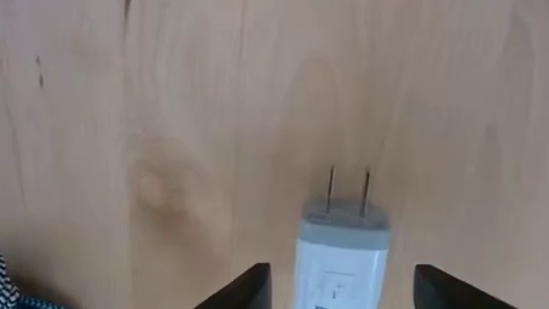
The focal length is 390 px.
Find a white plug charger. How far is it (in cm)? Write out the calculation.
Pixel: (344, 240)
Endpoints: (298, 242), (387, 253)
Apparent size = sqrt((387 - 298)^2 + (253 - 242)^2) = 90 px
Actual size ≈ 3.0 cm
Distance = focal length * actual size / apparent size = 390 * 3.0 / 90 = 13.0 cm
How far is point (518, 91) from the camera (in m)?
0.143
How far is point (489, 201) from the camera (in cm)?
15.5
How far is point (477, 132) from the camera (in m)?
0.148
